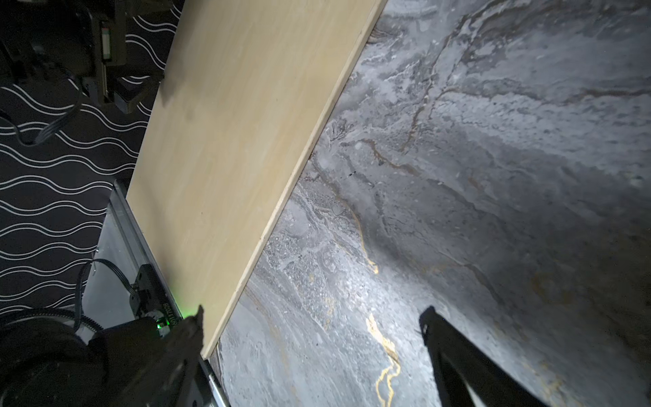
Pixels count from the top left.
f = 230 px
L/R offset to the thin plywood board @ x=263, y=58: Left by 5.3 cm.
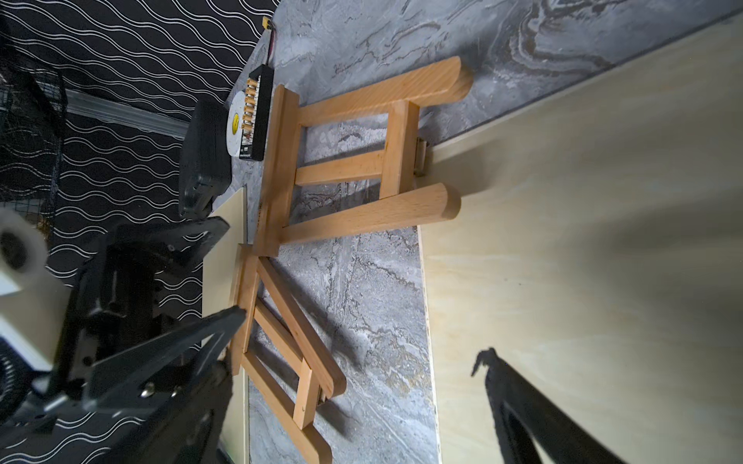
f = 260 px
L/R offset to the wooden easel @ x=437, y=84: Right by 4.7 cm.
